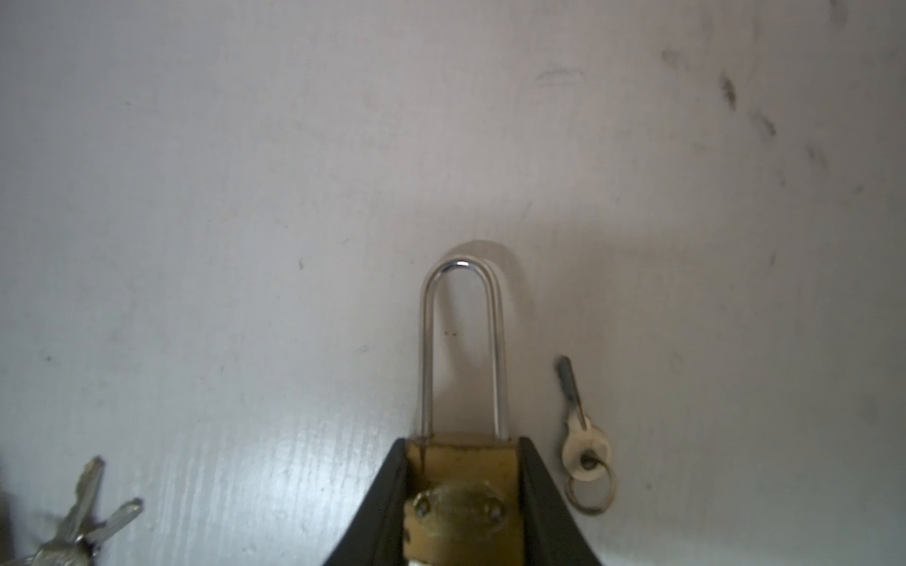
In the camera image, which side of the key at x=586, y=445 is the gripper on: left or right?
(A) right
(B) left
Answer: (B)
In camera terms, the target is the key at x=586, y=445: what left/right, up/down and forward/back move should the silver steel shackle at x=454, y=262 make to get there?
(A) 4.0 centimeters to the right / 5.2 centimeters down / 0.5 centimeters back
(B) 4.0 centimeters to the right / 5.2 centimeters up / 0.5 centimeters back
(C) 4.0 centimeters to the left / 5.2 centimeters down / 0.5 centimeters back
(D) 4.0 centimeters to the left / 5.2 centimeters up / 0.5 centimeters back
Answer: (A)
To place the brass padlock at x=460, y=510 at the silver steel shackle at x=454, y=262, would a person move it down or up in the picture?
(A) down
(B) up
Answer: (B)
